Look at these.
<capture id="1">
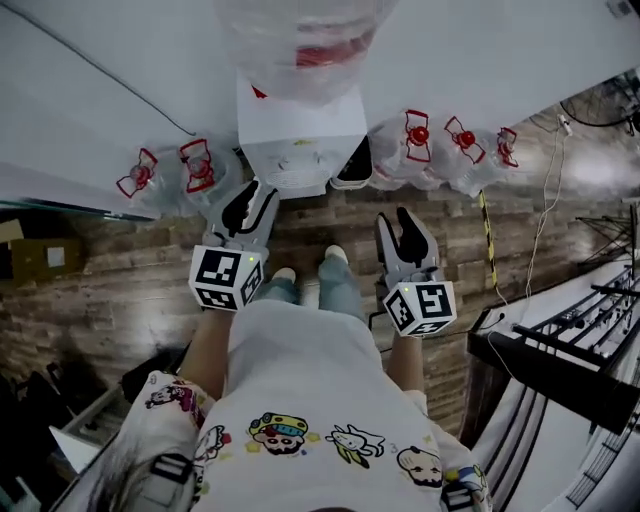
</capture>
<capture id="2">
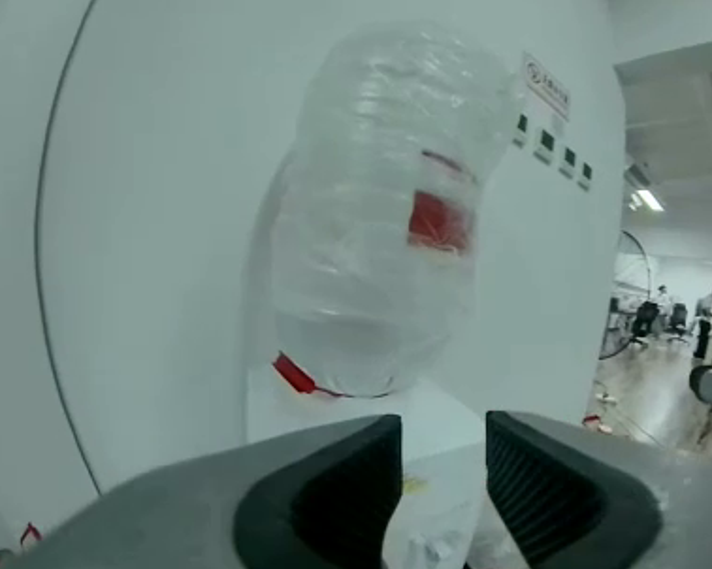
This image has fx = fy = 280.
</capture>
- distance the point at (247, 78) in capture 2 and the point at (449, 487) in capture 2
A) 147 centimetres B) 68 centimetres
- B
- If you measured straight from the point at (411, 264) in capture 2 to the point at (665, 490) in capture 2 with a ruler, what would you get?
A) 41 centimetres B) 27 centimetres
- B
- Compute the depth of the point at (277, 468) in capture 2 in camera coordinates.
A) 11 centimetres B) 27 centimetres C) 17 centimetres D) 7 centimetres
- D
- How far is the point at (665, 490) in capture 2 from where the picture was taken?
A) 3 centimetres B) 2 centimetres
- A
